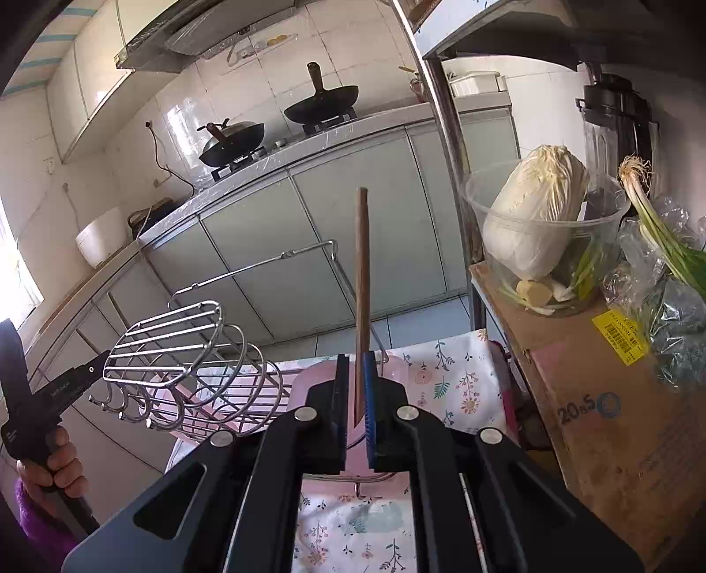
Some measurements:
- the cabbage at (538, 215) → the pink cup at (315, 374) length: 11 inches
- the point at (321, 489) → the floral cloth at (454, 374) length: 8 inches
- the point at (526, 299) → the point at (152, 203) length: 75 inches
